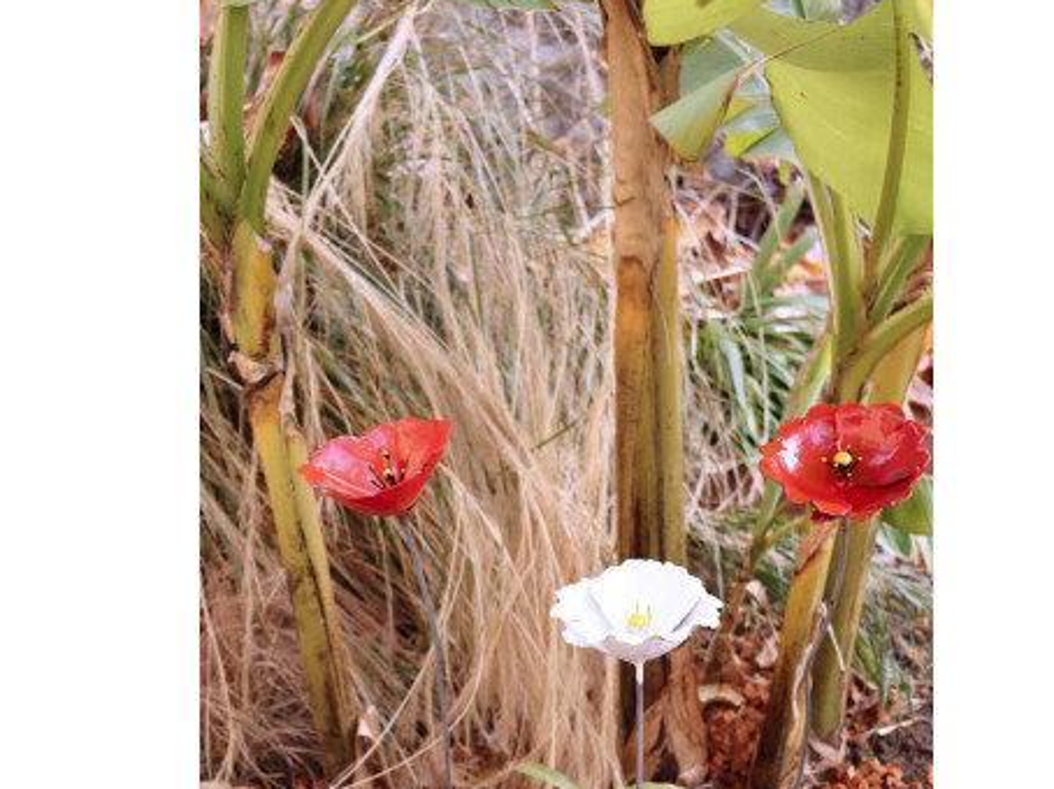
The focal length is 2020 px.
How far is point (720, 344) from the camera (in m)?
1.83
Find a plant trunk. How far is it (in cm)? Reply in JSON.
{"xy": [651, 363], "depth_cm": 145.6}
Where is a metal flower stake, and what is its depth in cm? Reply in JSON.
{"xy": [393, 493], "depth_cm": 126.5}
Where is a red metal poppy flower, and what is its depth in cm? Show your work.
Position in the image: (848, 458)
Opposite edges: (762, 465), (929, 453)
Size in the image = √((929 - 762)² + (465 - 453)²) = 167 px
Real size ≈ 10.7 cm
Distance = focal length × real size / size in the image = 2020 × 10.7 / 167 = 129.4 cm
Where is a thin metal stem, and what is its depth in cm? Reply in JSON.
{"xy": [446, 743], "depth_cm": 137.1}
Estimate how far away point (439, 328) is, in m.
1.65
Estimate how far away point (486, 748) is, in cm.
158.9
